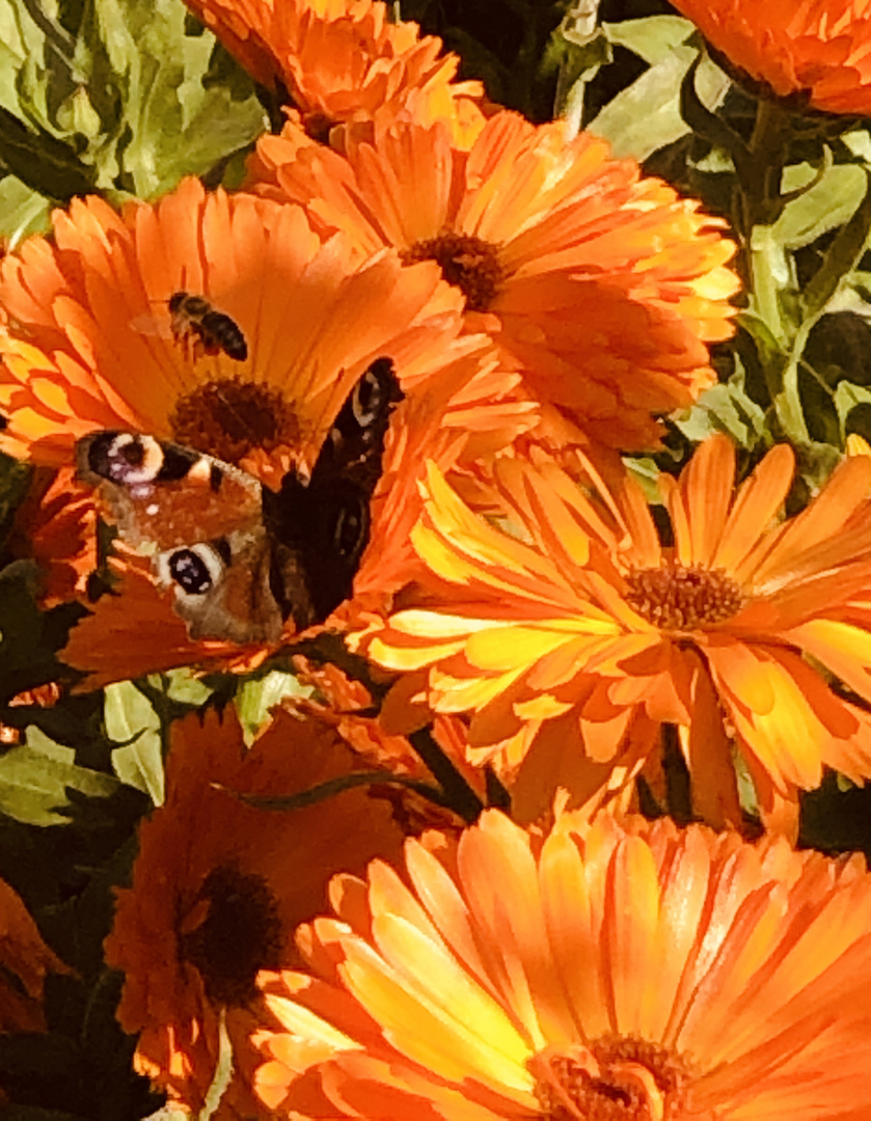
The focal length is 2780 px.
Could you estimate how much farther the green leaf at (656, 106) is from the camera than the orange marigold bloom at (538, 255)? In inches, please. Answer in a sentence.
The green leaf at (656, 106) is 5.2 inches farther back.

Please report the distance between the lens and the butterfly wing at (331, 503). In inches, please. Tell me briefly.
13.5 inches.

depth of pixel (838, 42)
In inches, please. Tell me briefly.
Close to 15.6 inches.

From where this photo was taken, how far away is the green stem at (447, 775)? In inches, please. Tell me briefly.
About 14.0 inches from the camera.

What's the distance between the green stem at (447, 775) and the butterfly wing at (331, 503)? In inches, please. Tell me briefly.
roughly 1.6 inches

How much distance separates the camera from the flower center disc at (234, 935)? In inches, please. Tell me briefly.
Around 14.9 inches.

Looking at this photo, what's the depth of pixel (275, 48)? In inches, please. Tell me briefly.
16.8 inches or so.

